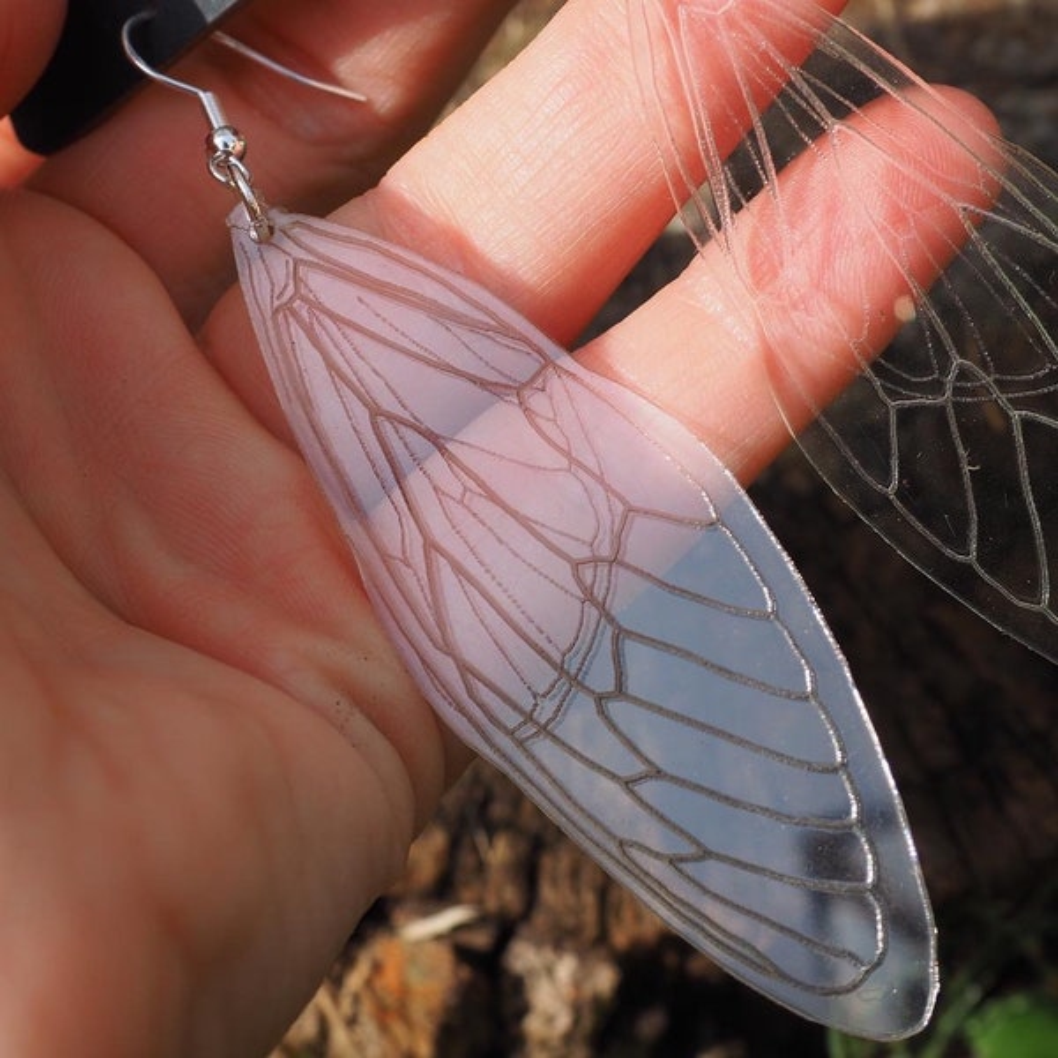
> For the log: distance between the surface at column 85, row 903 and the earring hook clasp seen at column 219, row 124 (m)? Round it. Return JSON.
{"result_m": 0.06}
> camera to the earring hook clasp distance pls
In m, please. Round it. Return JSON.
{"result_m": 0.16}
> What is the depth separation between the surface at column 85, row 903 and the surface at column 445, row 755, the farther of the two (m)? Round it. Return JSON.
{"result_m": 0.03}
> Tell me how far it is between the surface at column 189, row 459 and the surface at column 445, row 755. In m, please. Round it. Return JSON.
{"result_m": 0.03}
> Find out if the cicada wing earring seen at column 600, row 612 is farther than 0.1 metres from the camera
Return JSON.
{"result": true}
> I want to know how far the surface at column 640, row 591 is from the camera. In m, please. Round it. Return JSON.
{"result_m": 0.15}
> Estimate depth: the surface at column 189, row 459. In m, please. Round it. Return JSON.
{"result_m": 0.15}
